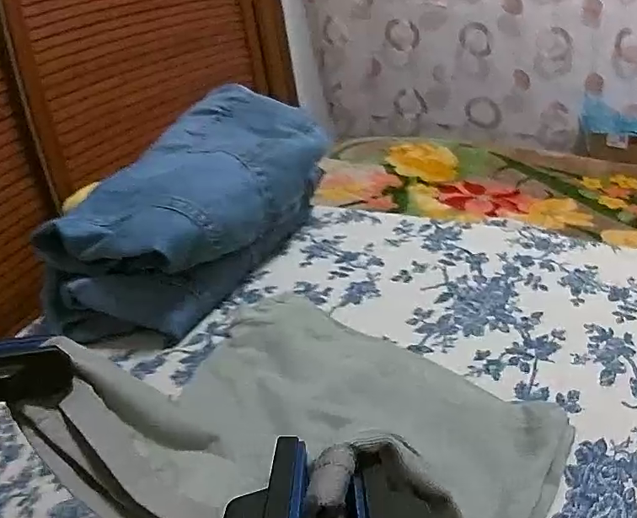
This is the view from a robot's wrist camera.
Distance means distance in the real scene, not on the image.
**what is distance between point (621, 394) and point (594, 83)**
183.8cm.

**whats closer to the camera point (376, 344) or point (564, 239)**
Point (376, 344).

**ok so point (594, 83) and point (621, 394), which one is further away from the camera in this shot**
Point (594, 83).

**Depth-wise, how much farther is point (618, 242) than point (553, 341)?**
59.2cm.

